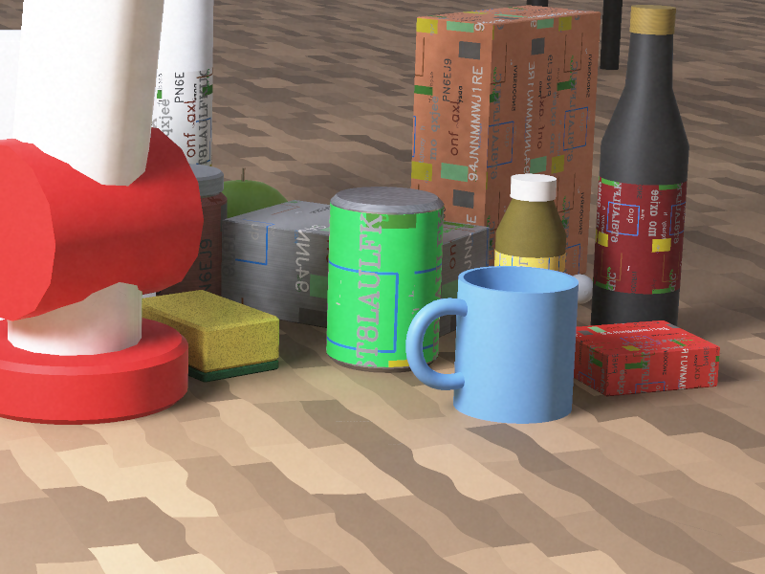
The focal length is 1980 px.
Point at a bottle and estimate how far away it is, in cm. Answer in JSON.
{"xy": [642, 185], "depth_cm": 132.6}
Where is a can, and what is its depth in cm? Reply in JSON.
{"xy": [382, 275], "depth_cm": 125.9}
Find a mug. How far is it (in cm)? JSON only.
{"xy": [506, 343], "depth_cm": 116.8}
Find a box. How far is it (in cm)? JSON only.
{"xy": [507, 113], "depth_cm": 144.5}
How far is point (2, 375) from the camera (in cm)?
114.7
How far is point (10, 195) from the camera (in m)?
1.133
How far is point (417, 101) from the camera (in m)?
1.460
